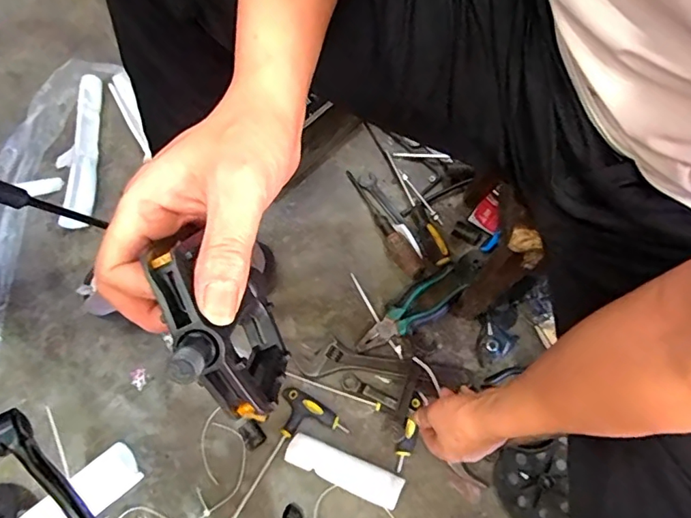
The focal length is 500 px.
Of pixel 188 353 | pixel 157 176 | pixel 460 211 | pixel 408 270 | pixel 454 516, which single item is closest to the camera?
pixel 188 353

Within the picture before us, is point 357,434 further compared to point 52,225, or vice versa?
point 52,225

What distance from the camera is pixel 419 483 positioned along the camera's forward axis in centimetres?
65.0

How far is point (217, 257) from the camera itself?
0.705 feet

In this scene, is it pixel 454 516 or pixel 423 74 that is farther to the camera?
pixel 454 516

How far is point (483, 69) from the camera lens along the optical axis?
15.73 inches

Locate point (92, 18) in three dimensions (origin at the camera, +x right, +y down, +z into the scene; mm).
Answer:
(-499, -474, 953)

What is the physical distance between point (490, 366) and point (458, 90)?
433 mm

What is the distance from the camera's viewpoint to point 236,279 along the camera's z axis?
0.713 feet

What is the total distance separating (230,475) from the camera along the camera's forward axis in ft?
2.11

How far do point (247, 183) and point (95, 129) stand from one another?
0.75 meters

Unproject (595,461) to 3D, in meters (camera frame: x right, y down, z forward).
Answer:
(0.207, 0.169, 0.428)

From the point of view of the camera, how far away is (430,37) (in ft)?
1.30

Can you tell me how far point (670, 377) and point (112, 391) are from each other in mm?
648

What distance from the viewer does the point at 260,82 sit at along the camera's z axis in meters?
0.26

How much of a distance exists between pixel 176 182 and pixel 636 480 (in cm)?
39.5

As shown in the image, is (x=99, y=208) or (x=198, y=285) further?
(x=99, y=208)

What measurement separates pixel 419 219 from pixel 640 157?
46.1cm

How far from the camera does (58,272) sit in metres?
0.74

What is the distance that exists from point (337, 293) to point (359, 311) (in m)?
0.04

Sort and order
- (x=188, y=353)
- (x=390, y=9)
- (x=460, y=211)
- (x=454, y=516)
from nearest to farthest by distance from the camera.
(x=188, y=353) → (x=390, y=9) → (x=454, y=516) → (x=460, y=211)

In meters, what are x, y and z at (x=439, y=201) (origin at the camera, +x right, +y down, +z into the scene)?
(0.153, -0.094, 0.827)

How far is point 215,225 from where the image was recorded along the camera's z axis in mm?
219
